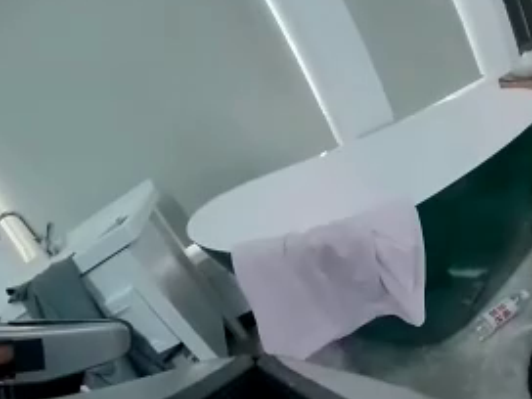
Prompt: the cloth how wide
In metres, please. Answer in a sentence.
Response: The cloth is approximately 0.319 meters in width.

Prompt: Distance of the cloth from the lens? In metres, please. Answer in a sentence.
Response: The camera sees the cloth at a depth of 0.495 meters.

